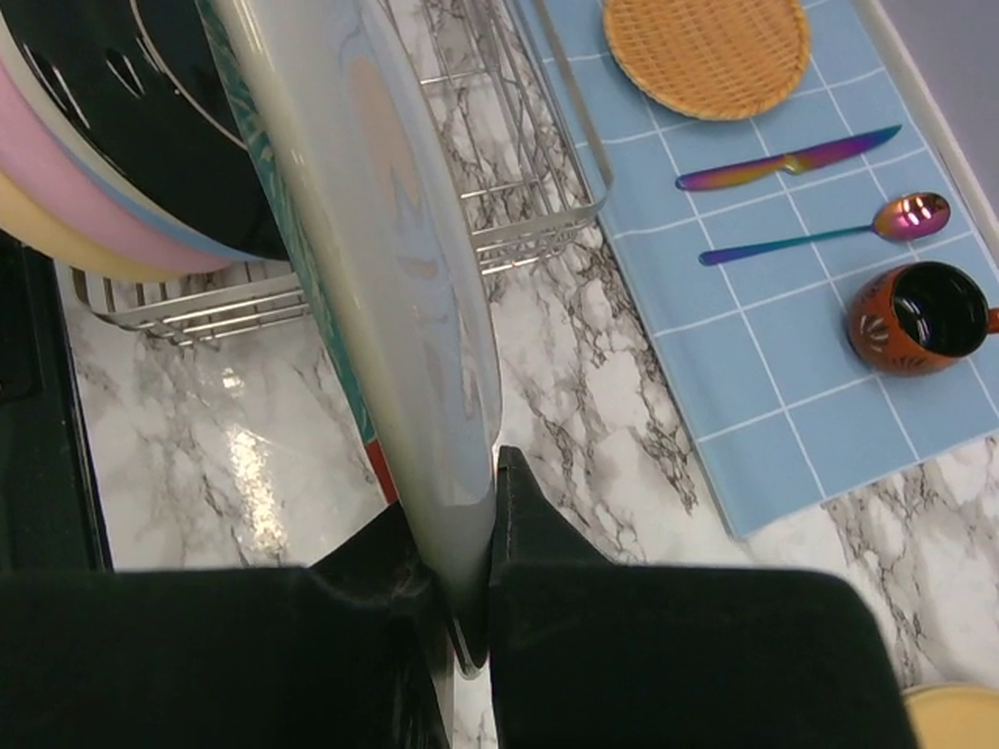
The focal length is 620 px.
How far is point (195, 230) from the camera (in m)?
0.315
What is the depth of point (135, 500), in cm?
40.3
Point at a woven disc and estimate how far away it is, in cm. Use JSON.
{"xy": [706, 53], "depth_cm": 51.8}
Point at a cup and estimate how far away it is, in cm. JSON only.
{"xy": [921, 320], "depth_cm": 46.0}
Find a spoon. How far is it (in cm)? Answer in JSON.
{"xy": [909, 217], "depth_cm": 48.5}
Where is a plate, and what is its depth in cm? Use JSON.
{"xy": [398, 281], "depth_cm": 6.3}
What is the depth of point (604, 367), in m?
0.454
